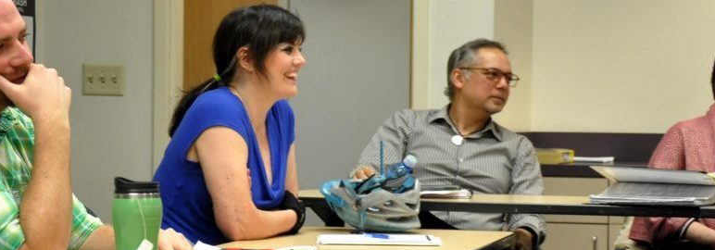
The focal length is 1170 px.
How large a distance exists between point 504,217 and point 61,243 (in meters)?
2.29

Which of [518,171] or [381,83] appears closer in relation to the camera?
[518,171]

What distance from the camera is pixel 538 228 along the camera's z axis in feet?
12.6

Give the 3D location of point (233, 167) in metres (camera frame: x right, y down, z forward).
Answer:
(-0.30, 0.10, 2.82)

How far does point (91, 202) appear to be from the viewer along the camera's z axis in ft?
16.2

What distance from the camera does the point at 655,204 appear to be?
10.6 feet

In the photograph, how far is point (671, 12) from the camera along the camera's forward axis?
5306 mm

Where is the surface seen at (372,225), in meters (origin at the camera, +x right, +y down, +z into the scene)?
(0.04, 0.26, 3.02)

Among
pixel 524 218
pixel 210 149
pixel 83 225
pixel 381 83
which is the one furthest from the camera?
pixel 381 83

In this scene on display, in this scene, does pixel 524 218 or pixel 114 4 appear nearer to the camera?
pixel 524 218

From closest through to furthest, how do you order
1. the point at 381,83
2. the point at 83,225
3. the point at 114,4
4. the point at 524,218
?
the point at 83,225 → the point at 524,218 → the point at 114,4 → the point at 381,83

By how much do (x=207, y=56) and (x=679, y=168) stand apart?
2.76m

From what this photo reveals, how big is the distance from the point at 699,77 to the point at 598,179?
802 millimetres

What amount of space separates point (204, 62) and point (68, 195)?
13.0 feet

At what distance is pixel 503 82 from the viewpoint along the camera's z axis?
4173mm

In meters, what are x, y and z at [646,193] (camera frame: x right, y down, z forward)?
(0.81, 0.19, 3.27)

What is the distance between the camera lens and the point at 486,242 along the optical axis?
2936mm

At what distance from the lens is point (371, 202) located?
9.82ft

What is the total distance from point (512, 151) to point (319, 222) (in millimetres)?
2841

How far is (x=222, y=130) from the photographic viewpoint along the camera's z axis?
286 centimetres

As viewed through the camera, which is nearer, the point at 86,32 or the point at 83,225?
the point at 83,225

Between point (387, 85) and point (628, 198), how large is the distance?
3.40 meters

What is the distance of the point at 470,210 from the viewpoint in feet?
11.0
